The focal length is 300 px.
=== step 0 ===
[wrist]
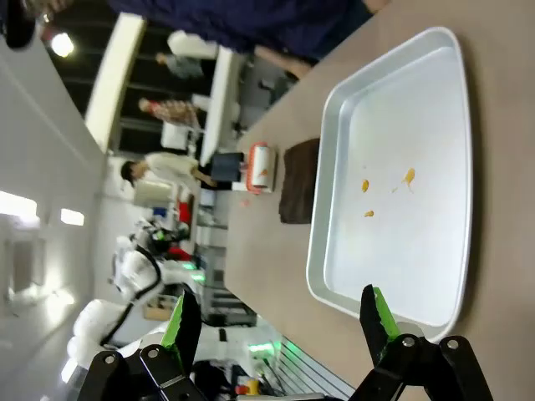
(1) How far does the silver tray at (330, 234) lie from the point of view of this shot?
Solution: 49.8 cm.
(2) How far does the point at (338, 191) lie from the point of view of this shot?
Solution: 49.7 cm.
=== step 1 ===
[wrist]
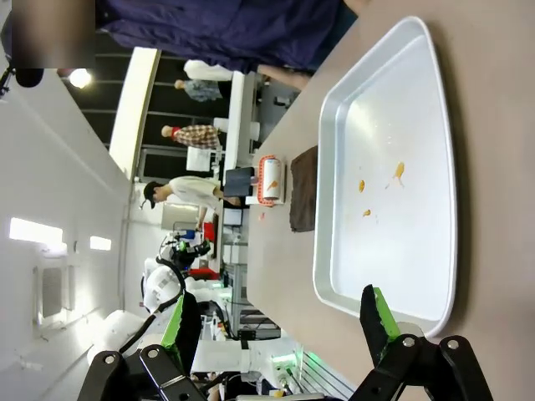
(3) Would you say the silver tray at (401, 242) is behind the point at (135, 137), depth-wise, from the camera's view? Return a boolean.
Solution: False
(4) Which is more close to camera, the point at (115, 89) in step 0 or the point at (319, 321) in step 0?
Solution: The point at (319, 321) in step 0.
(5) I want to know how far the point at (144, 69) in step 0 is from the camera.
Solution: 496.3 cm.
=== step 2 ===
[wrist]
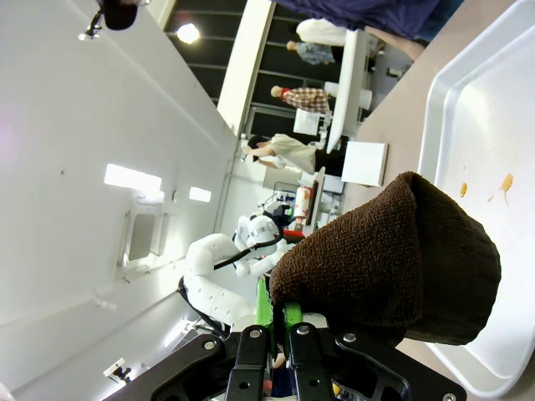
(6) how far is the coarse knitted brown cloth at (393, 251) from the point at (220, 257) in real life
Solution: 113.8 cm.
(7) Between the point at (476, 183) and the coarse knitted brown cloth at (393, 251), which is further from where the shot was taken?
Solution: The point at (476, 183).
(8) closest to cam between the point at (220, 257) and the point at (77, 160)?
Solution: The point at (220, 257).
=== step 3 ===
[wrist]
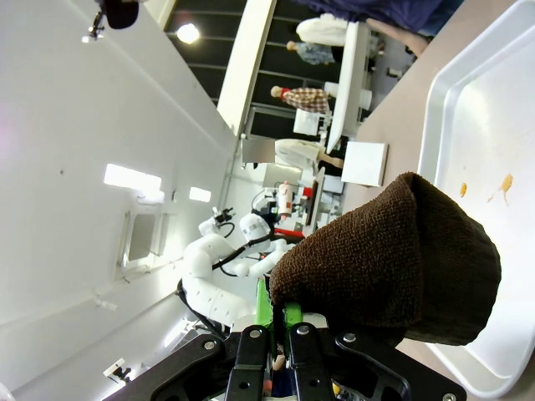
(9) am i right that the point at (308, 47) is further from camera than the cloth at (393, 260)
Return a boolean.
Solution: True
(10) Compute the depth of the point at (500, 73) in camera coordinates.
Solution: 25.0 cm.
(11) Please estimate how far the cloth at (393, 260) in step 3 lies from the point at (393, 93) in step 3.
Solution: 73.6 cm.
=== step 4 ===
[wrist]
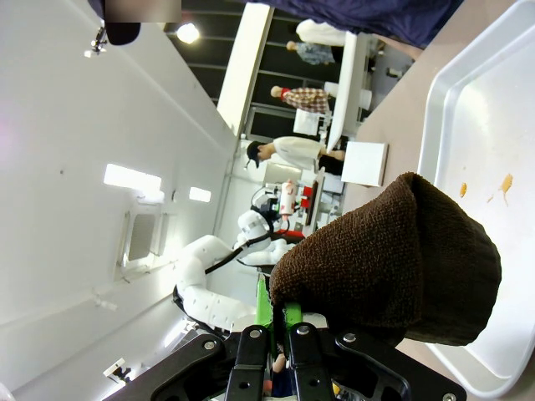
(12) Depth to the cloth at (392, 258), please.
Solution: 11.2 cm.
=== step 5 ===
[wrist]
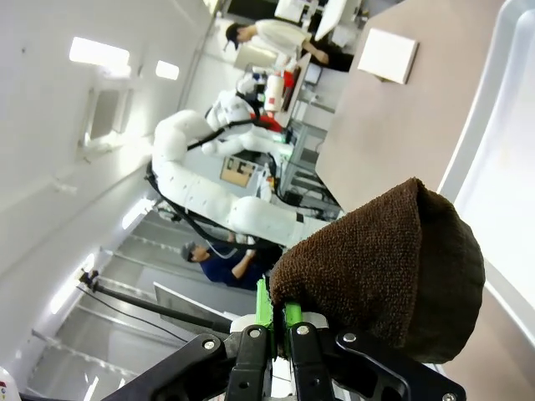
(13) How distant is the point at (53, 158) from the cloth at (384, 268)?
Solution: 266.3 cm.
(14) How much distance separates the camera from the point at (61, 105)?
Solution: 191.7 cm.
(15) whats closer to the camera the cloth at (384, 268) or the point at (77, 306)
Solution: The cloth at (384, 268).
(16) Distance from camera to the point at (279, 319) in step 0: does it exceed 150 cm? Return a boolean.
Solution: False
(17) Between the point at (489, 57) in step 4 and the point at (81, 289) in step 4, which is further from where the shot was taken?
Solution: The point at (81, 289) in step 4.
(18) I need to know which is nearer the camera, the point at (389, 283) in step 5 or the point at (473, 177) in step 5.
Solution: The point at (389, 283) in step 5.
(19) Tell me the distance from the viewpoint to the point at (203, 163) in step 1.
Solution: 484.9 cm.
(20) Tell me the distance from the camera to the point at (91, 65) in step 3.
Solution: 179.4 cm.
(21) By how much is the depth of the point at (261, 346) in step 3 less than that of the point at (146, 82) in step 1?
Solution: 496.2 cm.
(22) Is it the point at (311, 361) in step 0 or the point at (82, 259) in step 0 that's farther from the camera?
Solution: The point at (82, 259) in step 0.
